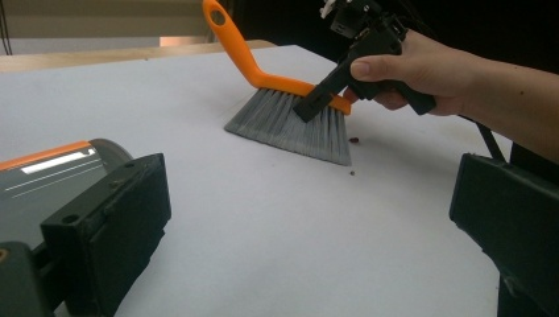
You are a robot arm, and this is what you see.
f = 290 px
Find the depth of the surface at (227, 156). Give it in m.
0.28 m
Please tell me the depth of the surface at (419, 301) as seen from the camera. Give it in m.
0.20 m
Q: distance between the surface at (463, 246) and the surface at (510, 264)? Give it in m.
0.22 m
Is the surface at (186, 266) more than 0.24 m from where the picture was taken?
no
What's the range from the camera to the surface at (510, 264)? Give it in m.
0.07 m
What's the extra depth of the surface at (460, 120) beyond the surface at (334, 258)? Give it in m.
0.33 m
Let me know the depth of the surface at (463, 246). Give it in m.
0.25 m
